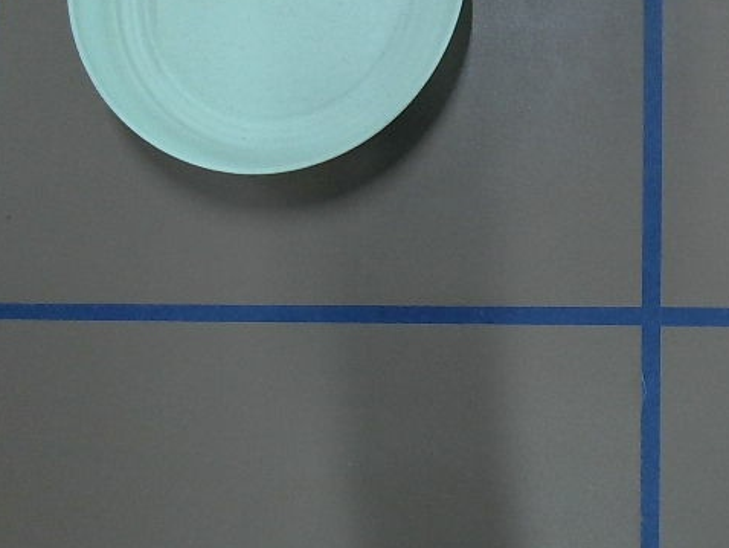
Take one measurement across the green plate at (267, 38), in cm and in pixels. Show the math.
Actual span ~ 20.8 cm
Opposite edges: (78, 52), (444, 52)
Span in the image = 444 - 78 = 366 px
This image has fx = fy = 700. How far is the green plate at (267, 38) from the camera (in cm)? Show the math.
Depth = focal length * actual span / span in the image = 700 * 20.8 / 366 = 39.8 cm
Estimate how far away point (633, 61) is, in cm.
38.7
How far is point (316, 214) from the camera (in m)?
0.408
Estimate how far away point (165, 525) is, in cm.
41.6
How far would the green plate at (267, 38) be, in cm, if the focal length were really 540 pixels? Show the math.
Depth = focal length * actual span / span in the image = 540 * 20.8 / 366 = 30.7 cm
